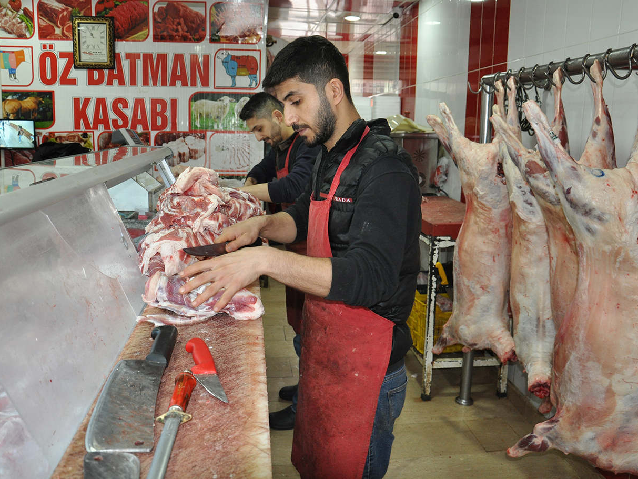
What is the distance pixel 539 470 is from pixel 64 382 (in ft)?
8.80

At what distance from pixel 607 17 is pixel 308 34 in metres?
5.48

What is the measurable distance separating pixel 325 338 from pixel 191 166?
14.9 ft

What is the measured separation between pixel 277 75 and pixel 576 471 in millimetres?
2679

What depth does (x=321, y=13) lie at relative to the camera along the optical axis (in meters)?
6.57

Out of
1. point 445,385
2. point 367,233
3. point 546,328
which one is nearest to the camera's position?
point 367,233

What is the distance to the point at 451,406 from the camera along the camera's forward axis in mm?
3553

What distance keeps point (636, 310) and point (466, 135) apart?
8.70 feet

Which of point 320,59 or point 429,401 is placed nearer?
point 320,59

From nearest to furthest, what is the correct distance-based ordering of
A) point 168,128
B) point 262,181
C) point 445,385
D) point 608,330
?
point 608,330 < point 445,385 < point 262,181 < point 168,128

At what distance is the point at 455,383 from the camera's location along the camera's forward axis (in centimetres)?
390

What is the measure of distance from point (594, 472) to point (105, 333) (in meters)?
2.73

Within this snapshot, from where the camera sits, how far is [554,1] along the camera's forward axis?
301cm

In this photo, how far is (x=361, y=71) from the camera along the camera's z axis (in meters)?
7.58

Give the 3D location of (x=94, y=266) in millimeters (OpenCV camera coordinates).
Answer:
(-704, 83, 1601)

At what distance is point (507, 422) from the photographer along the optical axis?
3352 millimetres

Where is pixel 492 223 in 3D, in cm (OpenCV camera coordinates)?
(94, -9, 276)

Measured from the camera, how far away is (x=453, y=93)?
449 centimetres

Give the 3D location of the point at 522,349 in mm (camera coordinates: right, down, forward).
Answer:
(1009, 547, 2532)

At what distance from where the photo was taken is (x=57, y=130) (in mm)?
5717

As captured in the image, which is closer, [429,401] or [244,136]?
[429,401]

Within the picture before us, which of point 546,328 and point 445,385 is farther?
point 445,385

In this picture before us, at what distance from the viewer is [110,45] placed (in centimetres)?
558
